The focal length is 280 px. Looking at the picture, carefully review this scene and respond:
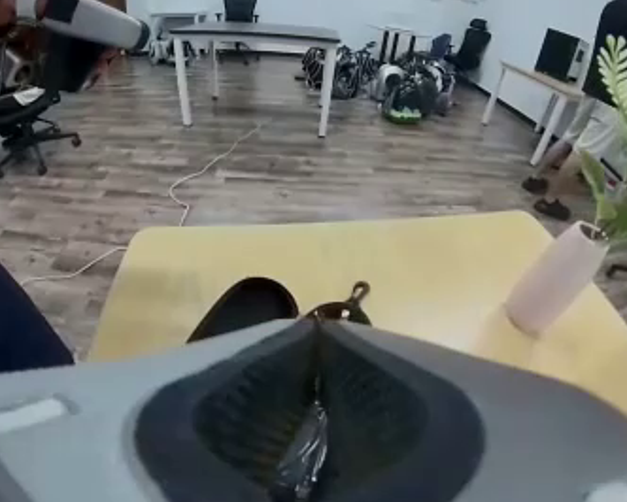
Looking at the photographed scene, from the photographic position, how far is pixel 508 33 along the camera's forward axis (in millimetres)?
2911

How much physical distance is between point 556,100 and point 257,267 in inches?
162.43

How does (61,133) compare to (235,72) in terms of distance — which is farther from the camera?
(235,72)

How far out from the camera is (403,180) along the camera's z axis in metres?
1.814

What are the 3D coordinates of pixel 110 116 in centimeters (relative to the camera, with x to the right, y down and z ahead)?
(-186.8, -112.7, 206.6)

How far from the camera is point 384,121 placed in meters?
2.479

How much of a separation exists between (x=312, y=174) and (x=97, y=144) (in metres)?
1.651

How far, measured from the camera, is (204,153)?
1.800 metres

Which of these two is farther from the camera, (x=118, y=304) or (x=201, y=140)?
(x=201, y=140)

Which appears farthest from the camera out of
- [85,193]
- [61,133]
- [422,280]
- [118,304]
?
[61,133]

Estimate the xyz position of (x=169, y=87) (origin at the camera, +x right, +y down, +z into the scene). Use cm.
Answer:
(-166.2, -176.1, 264.8)

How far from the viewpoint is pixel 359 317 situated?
25.3 cm

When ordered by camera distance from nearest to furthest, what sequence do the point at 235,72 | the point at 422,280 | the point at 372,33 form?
the point at 422,280 → the point at 235,72 → the point at 372,33

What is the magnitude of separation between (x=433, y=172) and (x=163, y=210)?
1791 mm

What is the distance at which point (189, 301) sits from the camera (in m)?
0.288

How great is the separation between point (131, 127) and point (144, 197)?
103.5cm

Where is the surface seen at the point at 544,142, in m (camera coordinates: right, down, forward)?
(2.106, -0.870, 2.012)

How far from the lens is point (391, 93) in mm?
2340

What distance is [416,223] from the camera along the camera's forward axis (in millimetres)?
393

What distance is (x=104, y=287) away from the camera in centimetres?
105.8

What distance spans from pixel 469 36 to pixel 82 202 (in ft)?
18.196

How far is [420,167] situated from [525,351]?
1932 millimetres

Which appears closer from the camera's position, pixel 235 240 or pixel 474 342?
pixel 474 342
